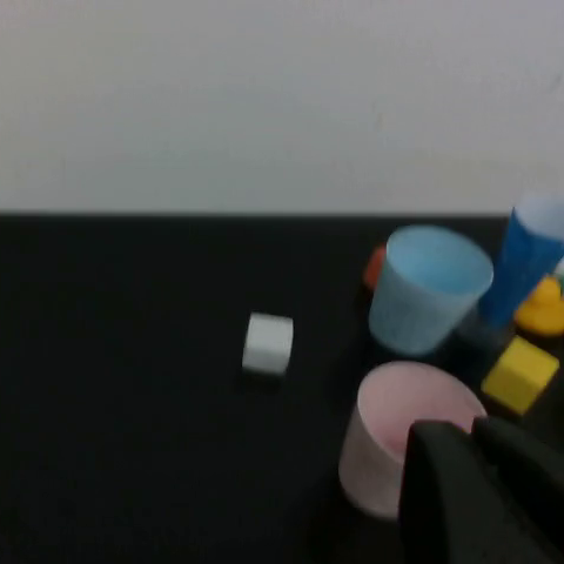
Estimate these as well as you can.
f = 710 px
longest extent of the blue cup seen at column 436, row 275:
10cm.
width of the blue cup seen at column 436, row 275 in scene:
7cm.
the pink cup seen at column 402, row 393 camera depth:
45cm.
